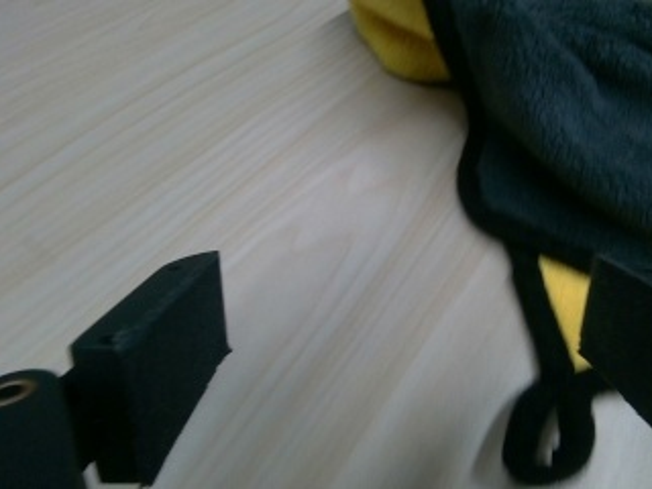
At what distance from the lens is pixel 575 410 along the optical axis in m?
0.130

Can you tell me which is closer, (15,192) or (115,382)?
(115,382)

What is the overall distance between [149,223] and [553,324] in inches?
6.31

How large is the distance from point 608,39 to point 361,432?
0.184 meters

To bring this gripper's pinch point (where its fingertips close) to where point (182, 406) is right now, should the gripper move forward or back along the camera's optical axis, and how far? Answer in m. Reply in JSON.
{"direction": "back", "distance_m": 0.029}

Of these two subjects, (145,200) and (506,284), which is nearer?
(506,284)

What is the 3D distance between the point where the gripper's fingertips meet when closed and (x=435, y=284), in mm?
60

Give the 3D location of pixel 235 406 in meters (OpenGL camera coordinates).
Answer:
(-0.029, -0.052, -0.144)

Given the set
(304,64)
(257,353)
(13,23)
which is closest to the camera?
(257,353)

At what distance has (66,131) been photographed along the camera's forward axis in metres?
0.219

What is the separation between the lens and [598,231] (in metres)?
0.165

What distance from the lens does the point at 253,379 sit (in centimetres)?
14.8

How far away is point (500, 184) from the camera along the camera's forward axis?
0.606ft

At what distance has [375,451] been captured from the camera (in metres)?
0.135

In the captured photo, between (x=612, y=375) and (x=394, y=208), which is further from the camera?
(x=394, y=208)

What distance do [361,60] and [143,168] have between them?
13.2 cm

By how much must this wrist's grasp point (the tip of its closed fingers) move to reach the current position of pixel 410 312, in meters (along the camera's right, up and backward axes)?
(0.011, -0.019, -0.049)

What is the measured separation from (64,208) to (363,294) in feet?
0.425

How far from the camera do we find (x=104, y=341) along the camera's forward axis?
6.6 centimetres

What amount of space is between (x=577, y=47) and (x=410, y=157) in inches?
3.25

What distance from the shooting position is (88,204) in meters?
0.193

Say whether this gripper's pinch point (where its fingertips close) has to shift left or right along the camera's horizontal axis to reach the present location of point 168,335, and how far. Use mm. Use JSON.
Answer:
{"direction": "left", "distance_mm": 46}

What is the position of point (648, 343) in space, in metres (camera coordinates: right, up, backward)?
(0.057, -0.017, -0.072)

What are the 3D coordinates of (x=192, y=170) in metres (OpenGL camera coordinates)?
(-0.059, 0.033, -0.202)

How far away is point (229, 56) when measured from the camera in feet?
0.828

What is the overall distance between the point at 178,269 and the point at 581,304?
0.457 feet

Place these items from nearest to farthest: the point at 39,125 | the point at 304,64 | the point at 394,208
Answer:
the point at 394,208
the point at 39,125
the point at 304,64
